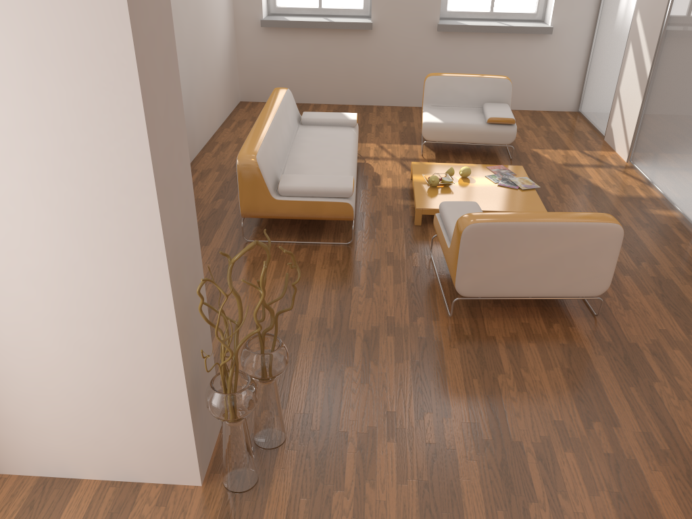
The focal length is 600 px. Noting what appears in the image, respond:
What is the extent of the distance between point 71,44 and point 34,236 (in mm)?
657

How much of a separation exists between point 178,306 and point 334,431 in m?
1.07

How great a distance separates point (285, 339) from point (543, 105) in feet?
18.2

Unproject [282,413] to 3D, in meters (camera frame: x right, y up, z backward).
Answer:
(-0.28, -0.69, -2.67)

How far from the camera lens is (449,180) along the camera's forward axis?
493 cm

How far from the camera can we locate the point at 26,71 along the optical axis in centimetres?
169

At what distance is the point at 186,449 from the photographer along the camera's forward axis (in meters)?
2.41

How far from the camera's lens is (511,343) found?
3.39 m

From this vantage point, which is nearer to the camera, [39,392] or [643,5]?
[39,392]

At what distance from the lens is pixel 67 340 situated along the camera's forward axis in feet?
7.11

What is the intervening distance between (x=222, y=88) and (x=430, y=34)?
255cm

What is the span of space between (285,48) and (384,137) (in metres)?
1.91

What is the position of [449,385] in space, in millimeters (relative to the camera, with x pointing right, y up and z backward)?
(529, -647, -3076)

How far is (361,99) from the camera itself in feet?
25.0

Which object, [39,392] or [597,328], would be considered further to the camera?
[597,328]

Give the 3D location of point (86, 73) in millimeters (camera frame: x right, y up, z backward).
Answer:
(-727, 521, -1682)

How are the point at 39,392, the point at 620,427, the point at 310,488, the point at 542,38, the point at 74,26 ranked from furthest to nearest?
1. the point at 542,38
2. the point at 620,427
3. the point at 310,488
4. the point at 39,392
5. the point at 74,26

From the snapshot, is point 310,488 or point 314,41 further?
point 314,41

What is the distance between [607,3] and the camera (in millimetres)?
6691

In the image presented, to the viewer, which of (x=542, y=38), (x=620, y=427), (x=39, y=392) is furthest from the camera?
(x=542, y=38)

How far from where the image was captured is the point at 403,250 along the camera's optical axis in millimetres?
4320

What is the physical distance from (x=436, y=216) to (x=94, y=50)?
273 cm

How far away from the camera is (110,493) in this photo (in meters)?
2.47
